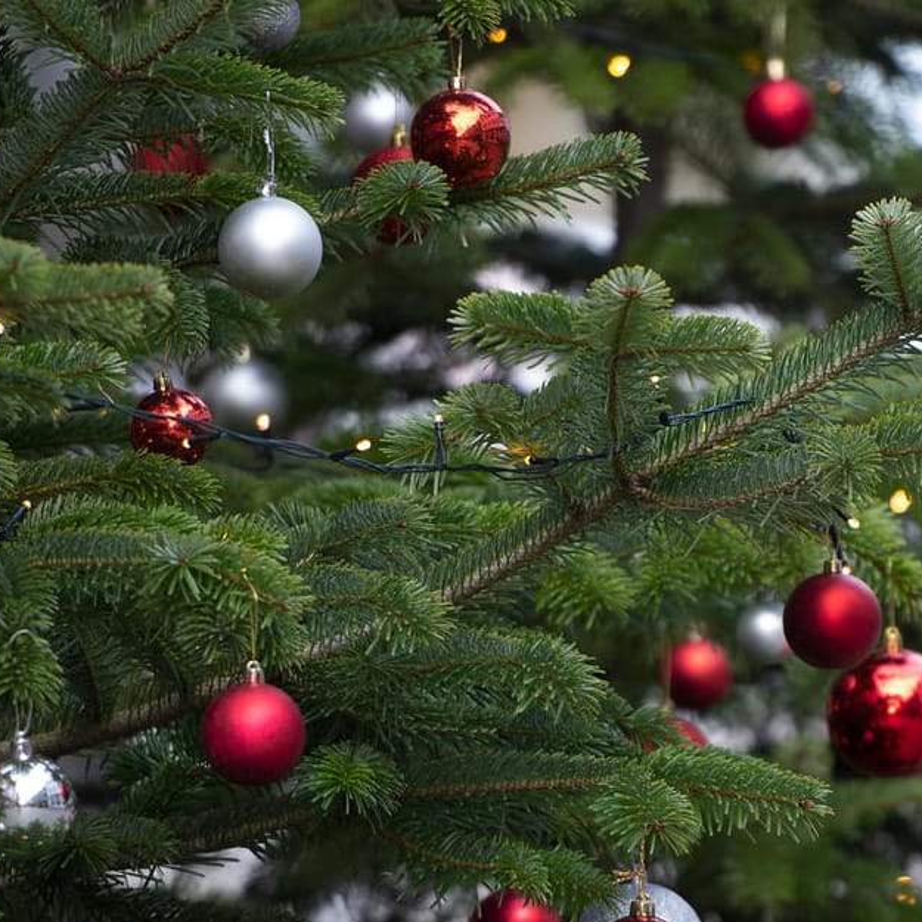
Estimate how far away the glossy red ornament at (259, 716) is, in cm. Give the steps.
Endpoints: (289, 695), (216, 771)
Physical span ≈ 4.8 cm
Span in the image = √((289 - 216)² + (771 - 695)²) = 105 px
Focal length ≈ 12090 px
Distance = focal length · physical span / span in the image = 12090 · 4.8 / 105 = 552.7 cm
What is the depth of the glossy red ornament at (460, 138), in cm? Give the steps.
Endpoints: (459, 87), (459, 190)
Physical span ≈ 4.9 cm
Span in the image = 190 - 87 = 103 px
Distance = focal length · physical span / span in the image = 12090 · 4.9 / 103 = 575.2 cm
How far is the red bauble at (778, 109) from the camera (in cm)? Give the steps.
Endpoints: (742, 111), (814, 111)
Physical span ≈ 3.8 cm
Span in the image = 814 - 742 = 72 px
Distance = focal length · physical span / span in the image = 12090 · 3.8 / 72 = 638.1 cm
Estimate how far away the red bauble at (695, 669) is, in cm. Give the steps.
Endpoints: (698, 636), (698, 711)
Physical span ≈ 3.9 cm
Span in the image = 711 - 636 = 75 px
Distance = focal length · physical span / span in the image = 12090 · 3.9 / 75 = 628.7 cm
